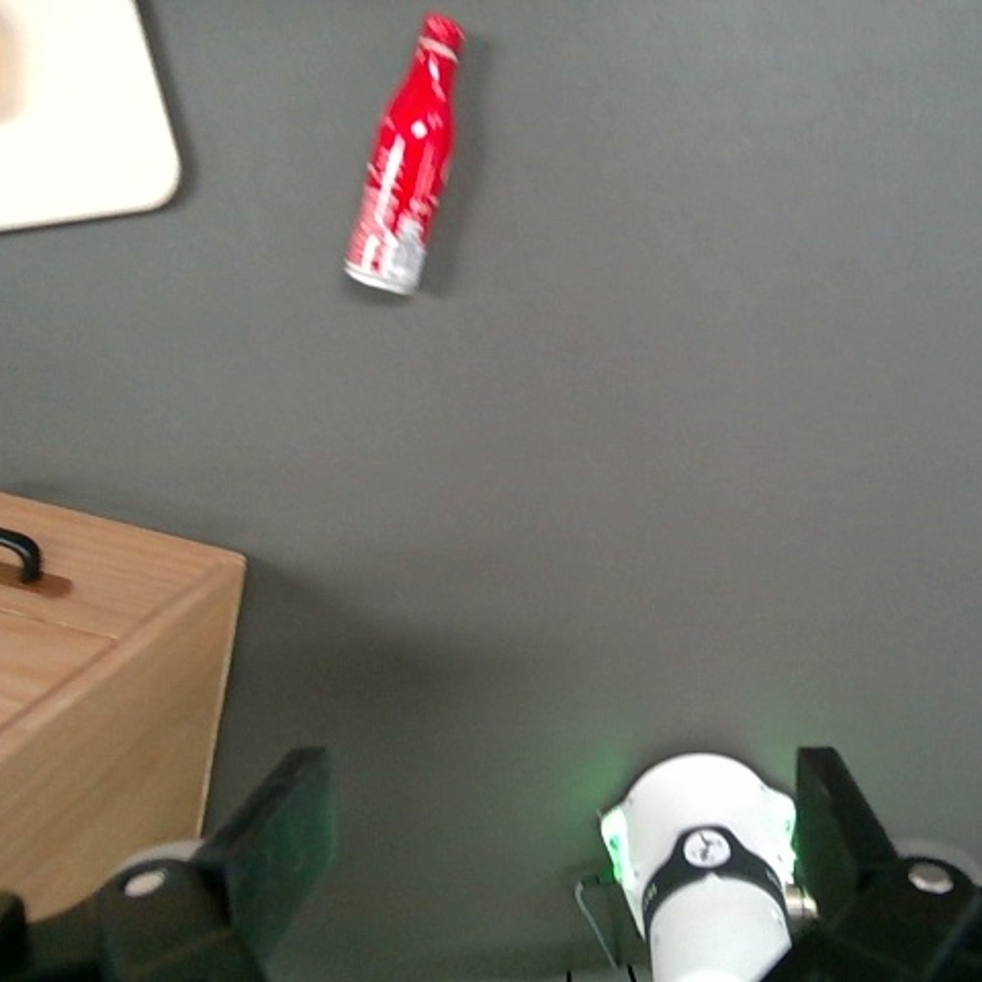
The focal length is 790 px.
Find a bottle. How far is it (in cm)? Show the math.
Pixel: (416, 134)
Edge pixels: (374, 142), (449, 162)
Apparent size = √((449 - 374)² + (162 - 142)²) = 78 px
Actual size ≈ 5.3 cm
Depth = focal length × actual size / apparent size = 790 × 5.3 / 78 = 53.7 cm
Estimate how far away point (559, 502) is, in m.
0.668
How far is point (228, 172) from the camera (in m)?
0.584
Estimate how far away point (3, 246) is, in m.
0.591
